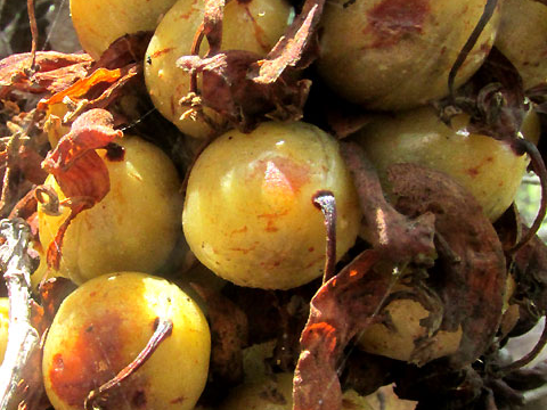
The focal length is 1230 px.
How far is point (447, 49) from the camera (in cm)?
7.9
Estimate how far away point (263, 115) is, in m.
0.080
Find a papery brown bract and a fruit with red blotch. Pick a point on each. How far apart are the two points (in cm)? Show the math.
Papery brown bract: pixel (456, 256), depth ≈ 7.8 cm
Fruit with red blotch: pixel (407, 24), depth ≈ 7.9 cm
Difference across the image ≈ 1.5 cm
Depth difference = 7.9 - 7.8 = 0.1 cm
Straight-line distance = √(difference across the image² + depth difference²) = √(1.5² + 0.1²) = 1.5 cm
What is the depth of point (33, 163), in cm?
9.0
